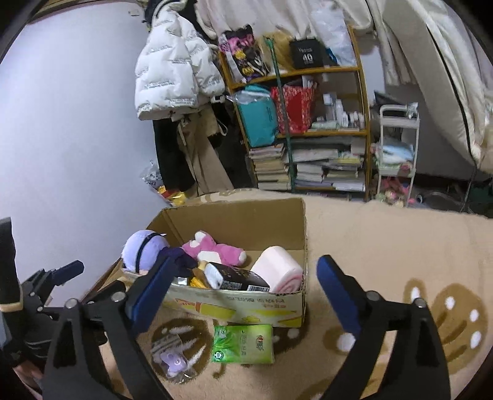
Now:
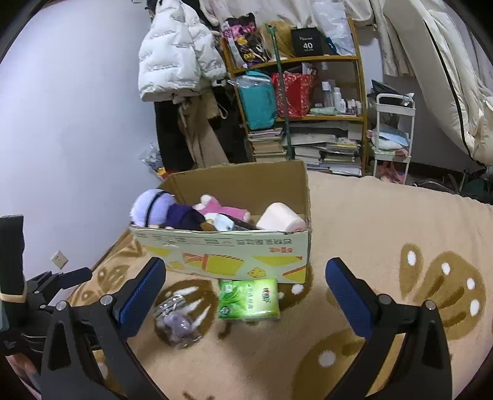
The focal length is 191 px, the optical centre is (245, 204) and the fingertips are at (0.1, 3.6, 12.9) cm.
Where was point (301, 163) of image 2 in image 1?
[300, 200]
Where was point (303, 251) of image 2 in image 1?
[298, 307]
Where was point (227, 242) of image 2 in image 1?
[218, 297]
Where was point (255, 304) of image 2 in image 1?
[248, 351]
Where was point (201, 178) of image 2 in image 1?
[194, 215]
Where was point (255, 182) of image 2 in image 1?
[252, 220]
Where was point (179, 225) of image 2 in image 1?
[170, 272]
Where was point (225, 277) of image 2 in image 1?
[219, 319]
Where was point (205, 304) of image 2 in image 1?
[201, 344]
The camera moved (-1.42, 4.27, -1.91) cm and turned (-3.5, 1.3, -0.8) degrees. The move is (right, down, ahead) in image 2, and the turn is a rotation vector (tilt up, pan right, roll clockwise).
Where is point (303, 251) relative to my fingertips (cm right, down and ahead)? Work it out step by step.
Match in image 1: (298, 307)
Lens distortion: too large to triangulate
Depth ≈ 19.0 cm
Right of the camera ≈ 6.1 cm
Down from the camera ≈ 4.9 cm
From the fingertips = (right, down, depth) - fingertips = (6.1, 4.9, 19.0) - (0.1, 3.6, 12.9) = (6.0, 1.3, 6.1) cm
Would the fingertips close on that exact spot? no
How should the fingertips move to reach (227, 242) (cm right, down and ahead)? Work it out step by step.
Match in image 1: (218, 297)
Lens distortion: too large to triangulate
Depth ≈ 20.0 cm
Right of the camera = (x - centre x) * depth / focal length = (227 - 245) * 20.0 / 191 = -1.9 cm
Down from the camera = (y - centre y) * depth / focal length = (242 - 204) * 20.0 / 191 = 4.0 cm
From the fingertips = (right, down, depth) - fingertips = (-1.9, 4.0, 20.0) - (0.1, 3.6, 12.9) = (-2.0, 0.4, 7.1) cm
Would the fingertips close on that exact spot? no
